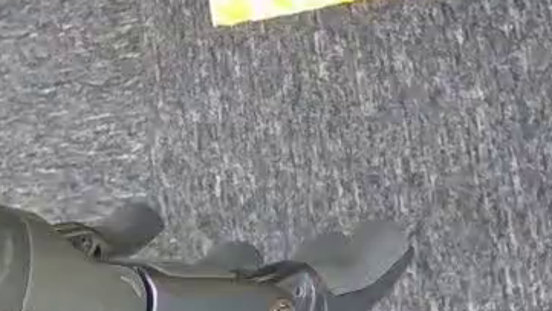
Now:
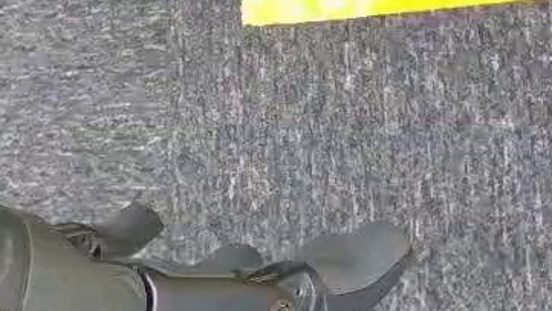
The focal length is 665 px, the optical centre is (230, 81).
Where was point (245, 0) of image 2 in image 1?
[213, 1]
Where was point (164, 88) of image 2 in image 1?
[142, 94]
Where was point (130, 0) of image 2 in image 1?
[101, 13]
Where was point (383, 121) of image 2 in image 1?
[358, 104]
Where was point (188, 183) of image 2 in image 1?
[175, 185]
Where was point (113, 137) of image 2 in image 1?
[96, 148]
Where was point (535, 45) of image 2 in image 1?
[496, 15]
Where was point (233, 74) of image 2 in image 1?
[209, 74]
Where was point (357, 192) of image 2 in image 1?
[340, 175]
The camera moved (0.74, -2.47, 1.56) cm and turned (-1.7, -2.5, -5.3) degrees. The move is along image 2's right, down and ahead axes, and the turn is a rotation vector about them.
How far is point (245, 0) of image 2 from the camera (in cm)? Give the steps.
Same point in image 1: (213, 1)
Lens distortion: small
Corrected for the turn = (213, 1) rotated by (1.7, 2.5, 5.3) degrees = (250, -19)
Parallax in y = -19 - 0 = -19 px
Pixels from centre = -19 - 81 = -100 px
Depth = (focal length · move down - pixels from centre · move ahead) / parallax = (665 · (-2.47) - (-100) · 1.56) / (-19) = (-1642.55 - (-156)) / (-19) = -1486.55 / (-19) = 78.2 cm
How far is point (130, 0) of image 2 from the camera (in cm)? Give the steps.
Same point in image 1: (101, 13)
Lens distortion: small
Corrected for the turn = (101, 13) rotated by (1.7, 2.5, 5.3) degrees = (138, -17)
Parallax in y = -17 - 0 = -17 px
Pixels from centre = -17 - 81 = -98 px
Depth = (focal length · move down - pixels from centre · move ahead) / parallax = (665 · (-2.47) - (-98) · 1.56) / (-17) = (-1642.55 - (-152.88)) / (-17) = -1489.67 / (-17) = 87.6 cm
